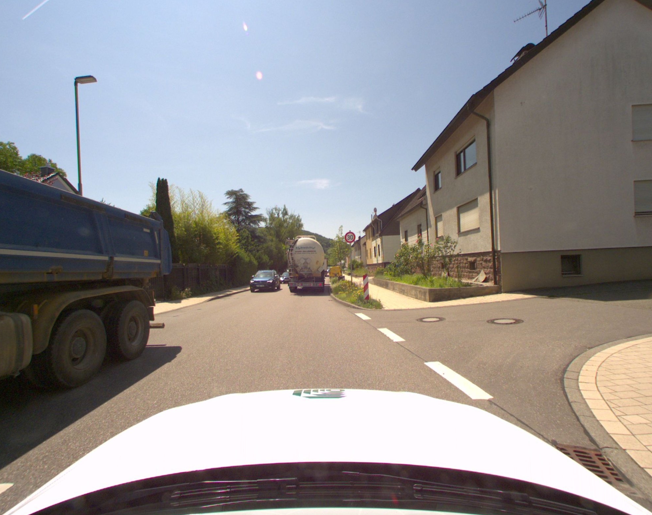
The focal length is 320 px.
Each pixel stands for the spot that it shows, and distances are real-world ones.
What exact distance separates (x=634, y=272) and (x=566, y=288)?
2723 mm

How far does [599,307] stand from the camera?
26.6 ft

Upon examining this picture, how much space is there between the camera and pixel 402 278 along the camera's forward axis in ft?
62.3

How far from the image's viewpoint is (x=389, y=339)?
269 inches

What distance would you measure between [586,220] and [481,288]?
4444 mm

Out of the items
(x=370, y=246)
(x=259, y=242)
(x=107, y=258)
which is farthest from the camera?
(x=259, y=242)

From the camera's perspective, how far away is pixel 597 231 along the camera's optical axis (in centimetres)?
1221

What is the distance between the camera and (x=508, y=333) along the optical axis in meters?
6.52

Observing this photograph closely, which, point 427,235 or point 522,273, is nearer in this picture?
point 522,273

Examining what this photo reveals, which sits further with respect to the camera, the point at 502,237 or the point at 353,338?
the point at 502,237

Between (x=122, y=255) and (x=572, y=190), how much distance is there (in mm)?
14536

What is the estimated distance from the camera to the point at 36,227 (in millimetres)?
3655

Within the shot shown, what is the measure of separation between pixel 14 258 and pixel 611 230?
16458 mm

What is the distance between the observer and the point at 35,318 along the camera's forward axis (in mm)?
3602

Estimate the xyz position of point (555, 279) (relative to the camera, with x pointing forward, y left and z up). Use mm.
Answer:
(12219, -8509, -811)

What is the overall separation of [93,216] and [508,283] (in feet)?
42.4

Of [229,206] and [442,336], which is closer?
[442,336]

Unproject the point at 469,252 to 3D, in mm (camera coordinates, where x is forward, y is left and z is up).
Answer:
(14989, -6555, 193)

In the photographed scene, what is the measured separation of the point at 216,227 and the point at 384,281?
13801 millimetres

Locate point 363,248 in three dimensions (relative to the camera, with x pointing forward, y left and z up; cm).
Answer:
(6624, -746, 178)

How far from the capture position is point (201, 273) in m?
21.1

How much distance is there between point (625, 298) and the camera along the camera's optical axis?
909cm

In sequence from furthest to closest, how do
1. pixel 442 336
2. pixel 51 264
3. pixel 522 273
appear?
pixel 522 273 > pixel 442 336 > pixel 51 264
